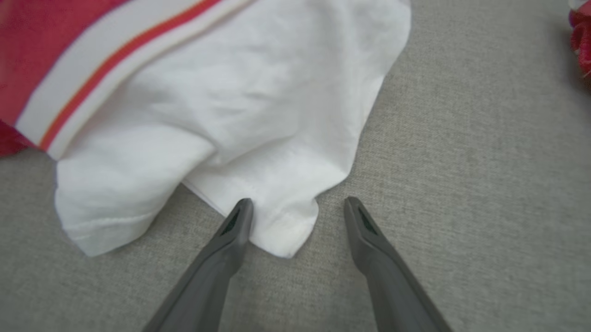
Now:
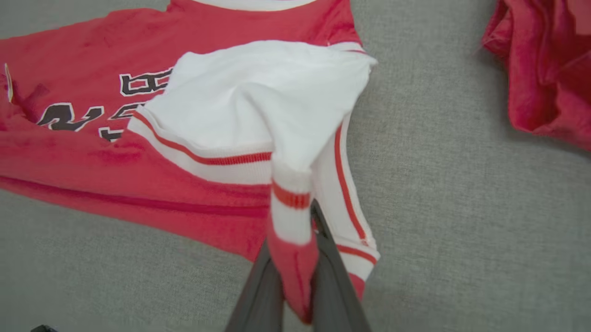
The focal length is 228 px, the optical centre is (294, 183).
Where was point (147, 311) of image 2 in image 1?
out of view
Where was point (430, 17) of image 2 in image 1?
[510, 35]
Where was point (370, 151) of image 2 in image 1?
[490, 173]
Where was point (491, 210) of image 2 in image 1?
out of view
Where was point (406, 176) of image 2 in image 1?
[540, 209]
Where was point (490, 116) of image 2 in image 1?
out of view
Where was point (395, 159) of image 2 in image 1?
[521, 185]
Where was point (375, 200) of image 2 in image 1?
[509, 241]
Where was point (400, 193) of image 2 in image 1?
[537, 232]
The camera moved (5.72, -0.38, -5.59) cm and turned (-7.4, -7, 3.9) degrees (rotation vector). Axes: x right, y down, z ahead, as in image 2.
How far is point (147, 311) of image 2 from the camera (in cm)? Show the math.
In image 1: out of view, so can't triangulate
Estimated depth ~ 15.2 cm
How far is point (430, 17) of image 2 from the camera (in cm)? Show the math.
In image 1: (510, 35)
Lens distortion: too large to triangulate
Estimated depth ~ 17.7 cm
